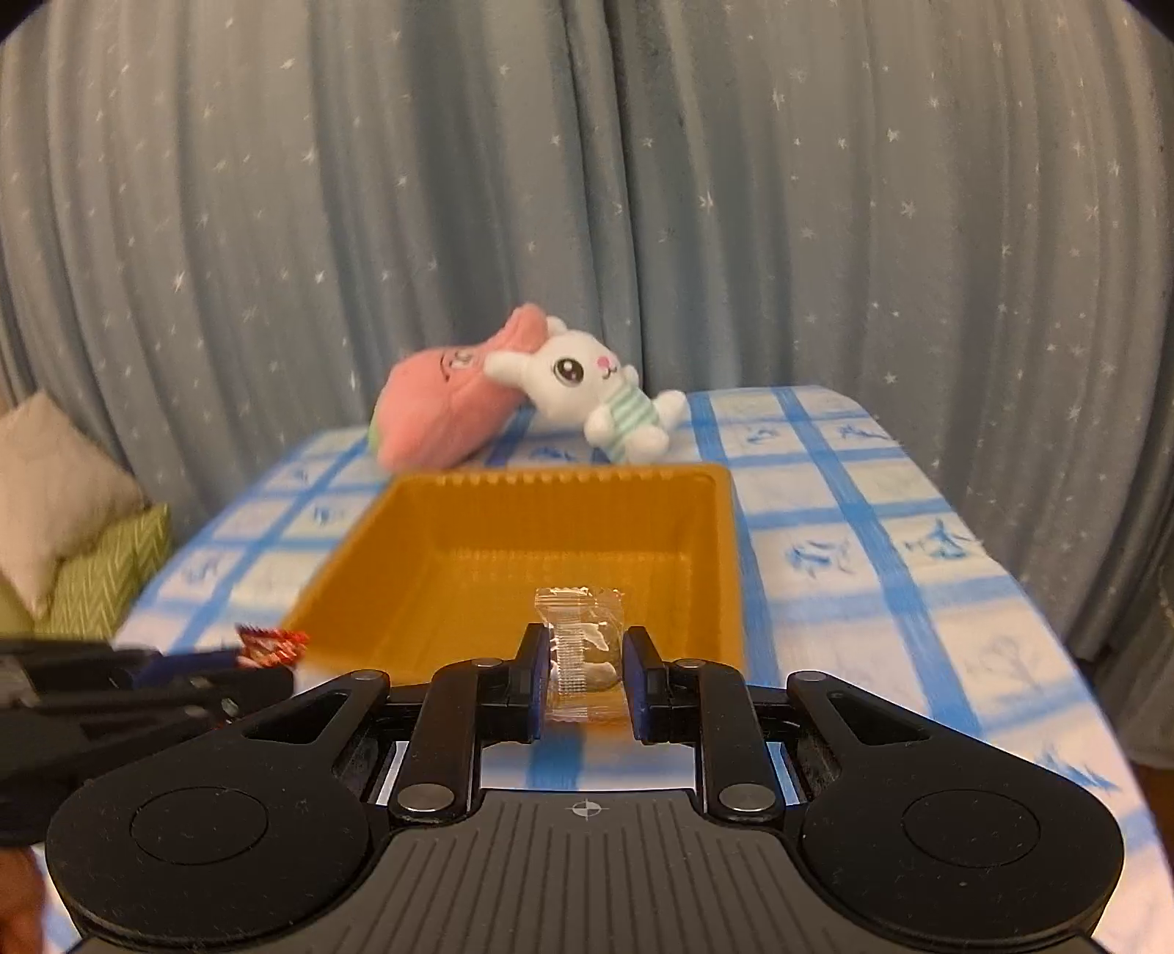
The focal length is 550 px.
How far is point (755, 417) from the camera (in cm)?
62.5
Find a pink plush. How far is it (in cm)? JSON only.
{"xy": [438, 409], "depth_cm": 53.1}
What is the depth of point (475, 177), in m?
0.690
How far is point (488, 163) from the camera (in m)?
0.673
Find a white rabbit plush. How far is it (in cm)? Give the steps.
Location: (572, 379)
Opposite edges: (531, 354), (668, 440)
Apparent span = sqrt((668 - 531)^2 + (440 - 354)^2) = 162 px
Real span ≈ 15.2 cm
Depth = focal length * real span / apparent span = 550 * 15.2 / 162 = 51.6 cm
